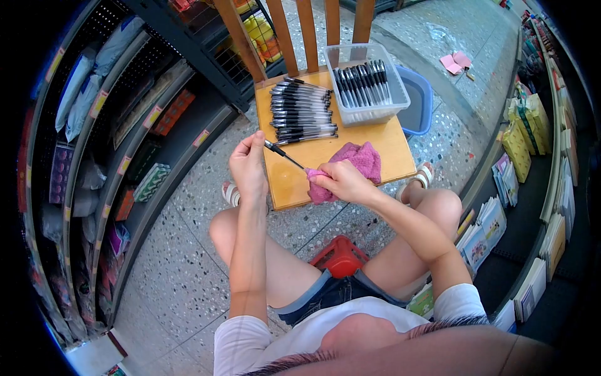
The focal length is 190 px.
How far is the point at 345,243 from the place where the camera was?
758mm

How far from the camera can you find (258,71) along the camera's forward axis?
0.445 meters

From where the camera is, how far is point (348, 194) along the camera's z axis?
33.5 cm

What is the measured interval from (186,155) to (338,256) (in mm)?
805

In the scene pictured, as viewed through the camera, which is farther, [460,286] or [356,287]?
[356,287]

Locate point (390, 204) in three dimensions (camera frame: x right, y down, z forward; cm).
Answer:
(14.4, 2.4, 32.1)

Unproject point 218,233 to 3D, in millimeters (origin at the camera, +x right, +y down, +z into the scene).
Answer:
(-199, 93, 380)

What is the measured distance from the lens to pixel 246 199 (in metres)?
0.312

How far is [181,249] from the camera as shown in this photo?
86.3cm

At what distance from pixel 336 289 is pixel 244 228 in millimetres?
312

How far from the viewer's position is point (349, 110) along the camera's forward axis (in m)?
0.337

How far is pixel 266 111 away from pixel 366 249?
69.3 centimetres

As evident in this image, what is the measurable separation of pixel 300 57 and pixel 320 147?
323 mm

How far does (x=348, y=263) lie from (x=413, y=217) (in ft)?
1.230

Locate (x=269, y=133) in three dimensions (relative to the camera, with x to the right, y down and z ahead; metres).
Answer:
(-0.099, -0.144, 0.462)

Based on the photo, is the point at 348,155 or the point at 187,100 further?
the point at 187,100

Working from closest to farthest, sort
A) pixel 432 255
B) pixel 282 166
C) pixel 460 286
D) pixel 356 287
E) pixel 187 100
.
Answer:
pixel 460 286 → pixel 432 255 → pixel 356 287 → pixel 282 166 → pixel 187 100

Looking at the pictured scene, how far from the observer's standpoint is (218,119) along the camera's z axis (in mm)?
757

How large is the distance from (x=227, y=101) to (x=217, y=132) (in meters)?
0.206

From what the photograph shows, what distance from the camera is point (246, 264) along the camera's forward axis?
1.090ft

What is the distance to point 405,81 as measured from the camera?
2.592 ft

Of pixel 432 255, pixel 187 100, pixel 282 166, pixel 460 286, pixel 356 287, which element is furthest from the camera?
pixel 187 100
